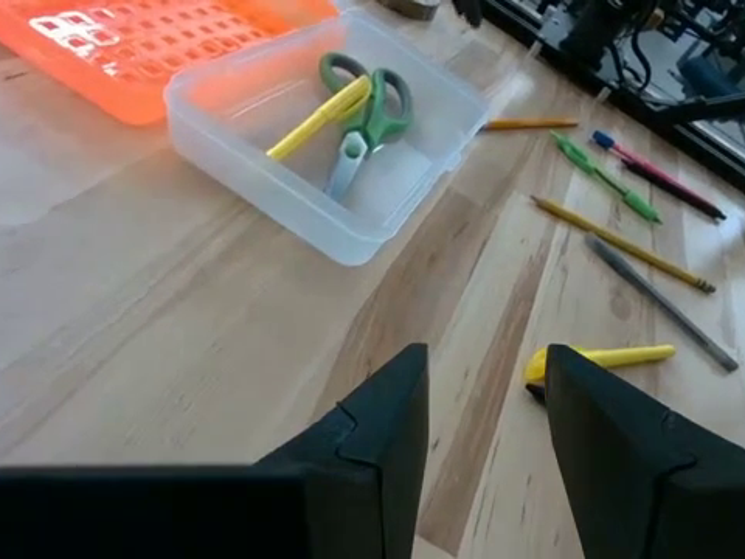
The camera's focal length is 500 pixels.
Operator: How far is the green-handled scissors @ (371, 124) from me, looking through this camera? [millimetres] No need to be exact. Answer in JSON.
Robot: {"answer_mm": 347}
Operator: Along the hand's up/down axis, how far is the yellow marker @ (346, 101) from the gripper's pointing line? [millimetres] No need to be exact. Answer in JSON. Count up as positive.
Robot: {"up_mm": 55}
Operator: How far must the jaws travel forward to reach the level of the yellow marker @ (346, 101)? [millimetres] No need to be exact. Answer in JSON.
Robot: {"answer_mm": 258}
Operator: Is the green-handled scissors @ (371, 124) higher or lower than the gripper's aim point in the wrist camera, and by what distance? [millimetres] No need to be exact. Answer in JSON. Use signs: + is up.
Robot: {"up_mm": 40}
Operator: Determine the left-right offset of the green-handled scissors @ (371, 124) from the fingertips. [millimetres] No need to be exact. Answer in JSON. Use signs: + is right.
Robot: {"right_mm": -64}
